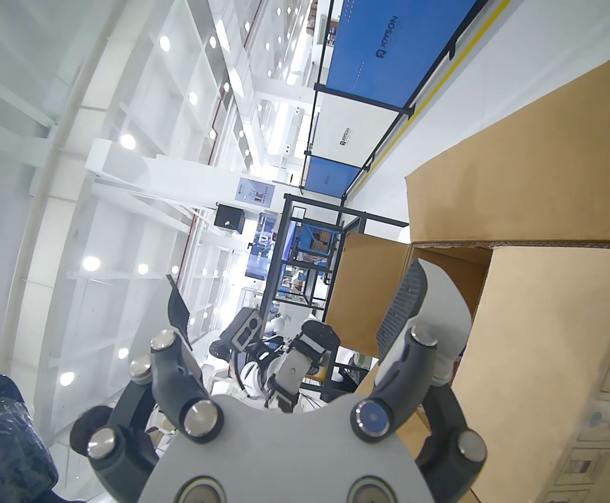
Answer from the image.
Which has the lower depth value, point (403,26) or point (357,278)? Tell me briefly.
Point (357,278) is the nearer one.
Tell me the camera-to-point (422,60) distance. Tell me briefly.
Estimated at 2010 millimetres.
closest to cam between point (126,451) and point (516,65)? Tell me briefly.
Point (126,451) is in front.
